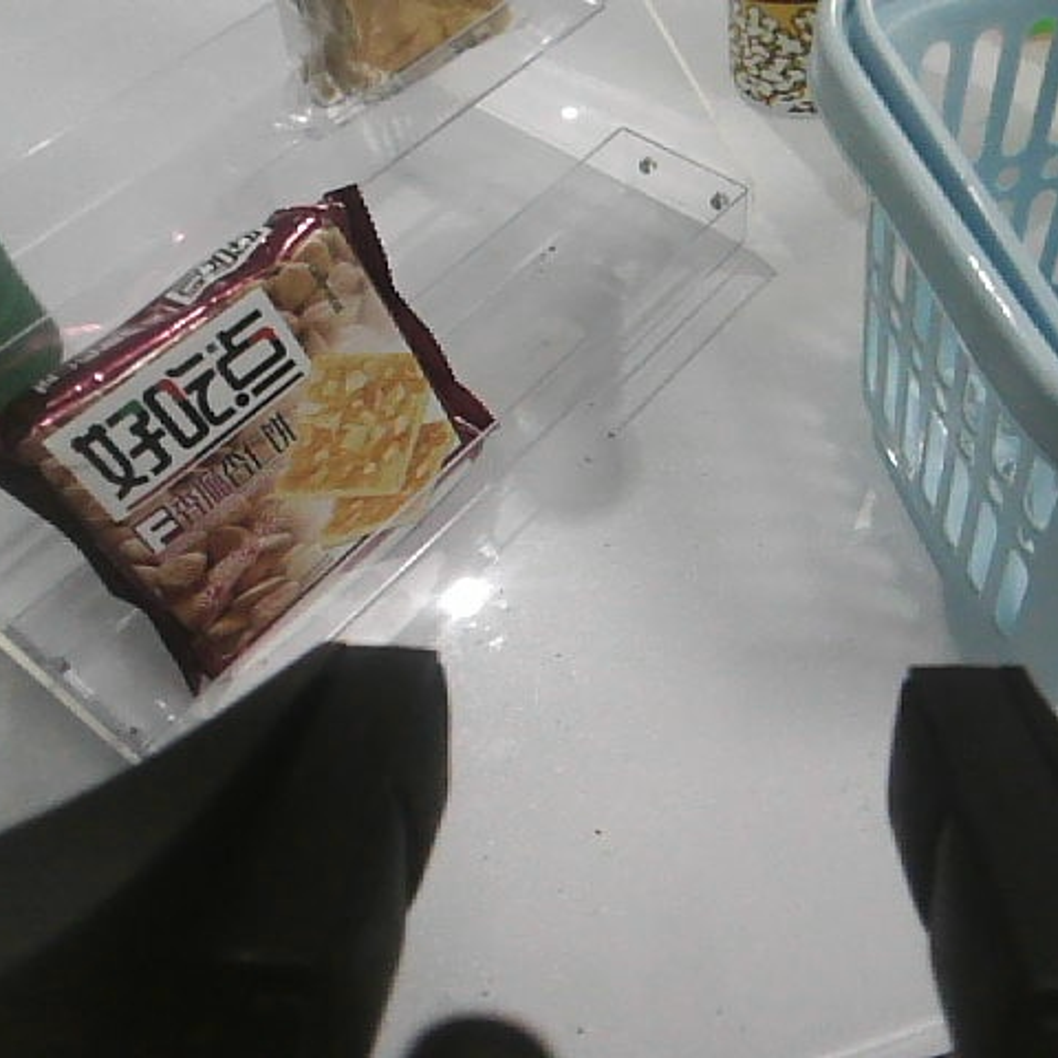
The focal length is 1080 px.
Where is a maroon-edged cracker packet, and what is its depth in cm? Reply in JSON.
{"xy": [276, 413], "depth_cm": 36.3}
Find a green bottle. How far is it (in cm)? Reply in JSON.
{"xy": [16, 340], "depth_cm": 33.3}
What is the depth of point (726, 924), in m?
0.352
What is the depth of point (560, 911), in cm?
35.6
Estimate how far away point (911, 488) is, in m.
0.423
